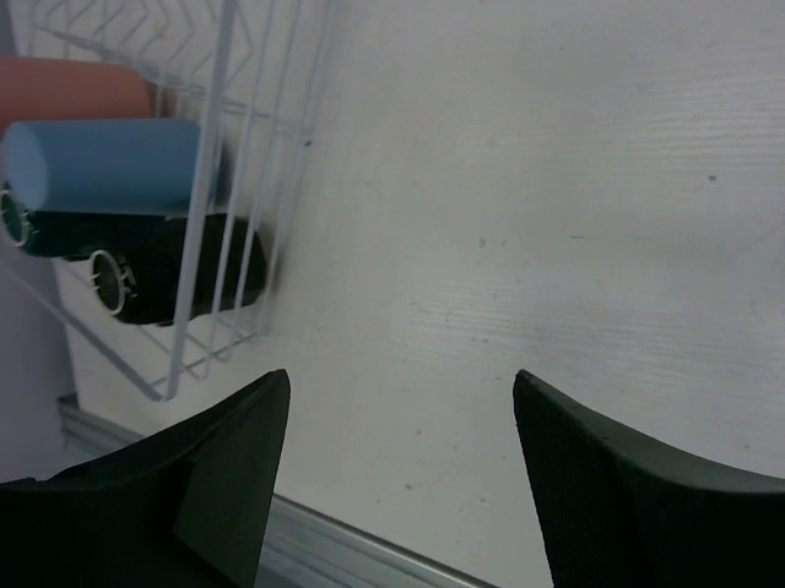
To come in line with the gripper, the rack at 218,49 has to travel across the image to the right.
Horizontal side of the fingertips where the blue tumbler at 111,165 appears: left
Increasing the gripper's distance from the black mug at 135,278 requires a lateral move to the right.
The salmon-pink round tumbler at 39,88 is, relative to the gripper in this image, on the left.
